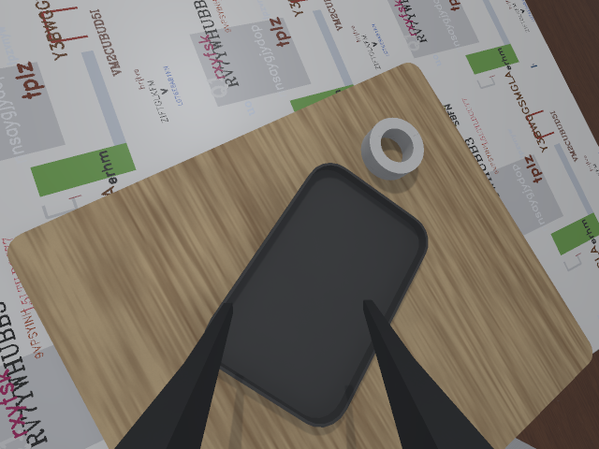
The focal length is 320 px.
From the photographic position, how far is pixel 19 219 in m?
0.231

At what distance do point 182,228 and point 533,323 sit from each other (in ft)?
1.089

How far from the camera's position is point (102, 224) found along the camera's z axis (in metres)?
0.240

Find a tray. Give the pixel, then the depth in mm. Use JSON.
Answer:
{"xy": [320, 294], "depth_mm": 264}

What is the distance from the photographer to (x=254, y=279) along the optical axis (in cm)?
25.4

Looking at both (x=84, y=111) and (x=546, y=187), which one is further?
(x=546, y=187)

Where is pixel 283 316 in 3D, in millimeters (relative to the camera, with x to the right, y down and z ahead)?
(-13, 73, 254)

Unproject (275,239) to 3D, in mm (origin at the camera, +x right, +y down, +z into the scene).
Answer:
(-20, 13, 264)

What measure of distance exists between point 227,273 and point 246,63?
0.189m

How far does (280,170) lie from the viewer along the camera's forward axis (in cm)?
27.9

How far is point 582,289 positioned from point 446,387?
0.187 m

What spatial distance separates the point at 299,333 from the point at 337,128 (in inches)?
7.23

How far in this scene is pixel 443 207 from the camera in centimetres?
30.8

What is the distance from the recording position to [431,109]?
32.6cm

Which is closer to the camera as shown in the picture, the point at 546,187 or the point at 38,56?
the point at 38,56

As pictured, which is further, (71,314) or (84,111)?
(84,111)

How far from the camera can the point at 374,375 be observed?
0.265 m

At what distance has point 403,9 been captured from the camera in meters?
0.345
